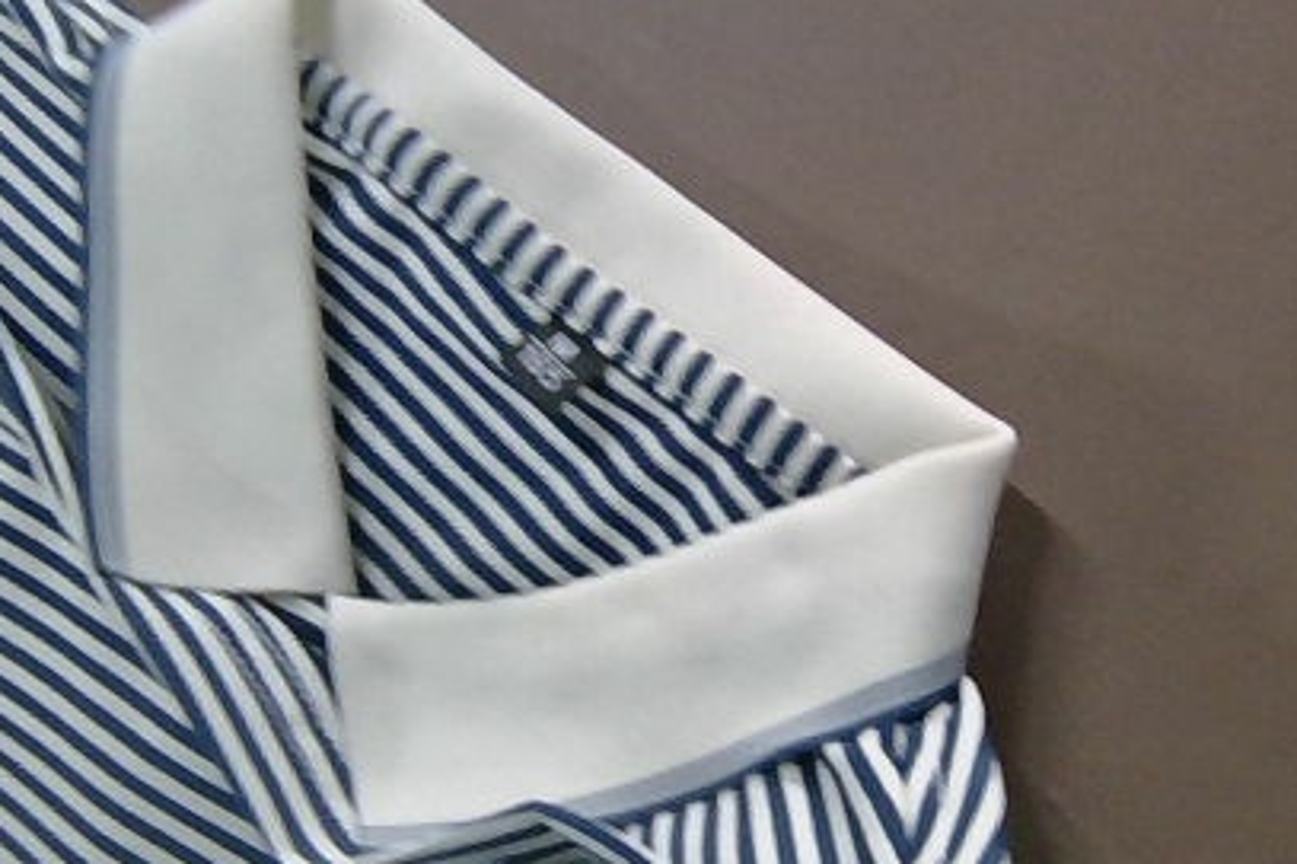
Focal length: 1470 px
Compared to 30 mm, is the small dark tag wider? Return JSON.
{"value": false}
